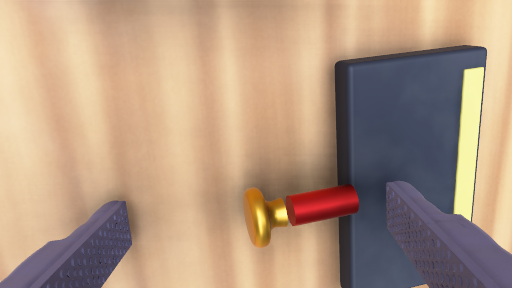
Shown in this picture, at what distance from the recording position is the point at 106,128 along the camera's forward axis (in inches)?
7.70

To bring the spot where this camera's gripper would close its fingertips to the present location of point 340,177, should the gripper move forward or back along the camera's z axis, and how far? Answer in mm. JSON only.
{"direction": "forward", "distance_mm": 22}

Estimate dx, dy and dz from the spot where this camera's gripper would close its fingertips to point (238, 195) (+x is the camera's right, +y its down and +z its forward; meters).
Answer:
(-0.010, -0.007, 0.017)

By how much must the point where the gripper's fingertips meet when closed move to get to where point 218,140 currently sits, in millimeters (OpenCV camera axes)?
(-19, -37, 5)

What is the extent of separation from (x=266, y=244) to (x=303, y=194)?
3.2cm

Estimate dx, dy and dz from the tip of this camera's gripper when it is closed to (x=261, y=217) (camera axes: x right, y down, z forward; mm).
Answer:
(2, -1, -14)

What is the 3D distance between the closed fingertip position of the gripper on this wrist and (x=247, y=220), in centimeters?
0.7

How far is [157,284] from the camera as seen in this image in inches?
8.90

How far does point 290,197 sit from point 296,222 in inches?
0.50

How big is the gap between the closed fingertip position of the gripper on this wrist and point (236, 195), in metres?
0.021

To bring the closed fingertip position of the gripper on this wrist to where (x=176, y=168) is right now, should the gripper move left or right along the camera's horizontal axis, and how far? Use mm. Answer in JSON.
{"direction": "left", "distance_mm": 41}

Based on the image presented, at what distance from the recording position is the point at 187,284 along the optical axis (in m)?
0.231

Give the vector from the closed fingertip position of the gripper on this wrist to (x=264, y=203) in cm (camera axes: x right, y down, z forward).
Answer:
(0.4, -0.7, -1.0)

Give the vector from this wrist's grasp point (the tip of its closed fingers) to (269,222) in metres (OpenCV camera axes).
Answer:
(0.006, 0.002, -0.012)

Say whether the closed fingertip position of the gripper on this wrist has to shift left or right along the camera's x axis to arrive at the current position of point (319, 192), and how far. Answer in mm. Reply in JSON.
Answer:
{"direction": "right", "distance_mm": 32}

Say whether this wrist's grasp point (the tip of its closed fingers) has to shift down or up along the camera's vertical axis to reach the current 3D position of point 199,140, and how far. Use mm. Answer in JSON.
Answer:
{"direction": "up", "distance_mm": 37}

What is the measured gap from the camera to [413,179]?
8.87 inches

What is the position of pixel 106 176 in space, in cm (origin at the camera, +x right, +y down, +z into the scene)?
(-7.3, 1.6, 20.2)

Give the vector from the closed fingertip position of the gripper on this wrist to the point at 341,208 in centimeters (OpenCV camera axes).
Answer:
(4.3, -0.2, 0.2)

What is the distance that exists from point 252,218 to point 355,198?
55mm
